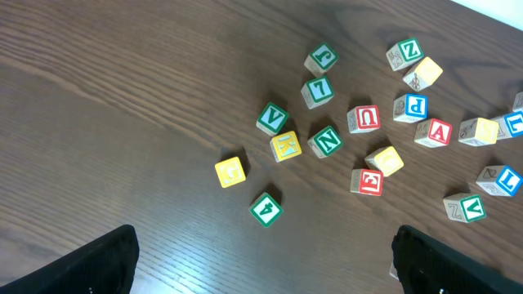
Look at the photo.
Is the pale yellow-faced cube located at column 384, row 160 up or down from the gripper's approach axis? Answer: down
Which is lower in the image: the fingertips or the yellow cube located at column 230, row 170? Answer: the fingertips
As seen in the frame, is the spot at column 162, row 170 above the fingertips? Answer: yes
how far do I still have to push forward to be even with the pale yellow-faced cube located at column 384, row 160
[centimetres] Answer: 22.3 centimetres
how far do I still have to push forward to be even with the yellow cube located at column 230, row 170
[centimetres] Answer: 20.3 centimetres
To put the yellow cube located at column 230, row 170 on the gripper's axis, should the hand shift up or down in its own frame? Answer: down
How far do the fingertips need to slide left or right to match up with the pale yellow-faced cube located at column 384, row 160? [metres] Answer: 0.153 metres to the right
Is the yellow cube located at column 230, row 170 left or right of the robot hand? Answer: left
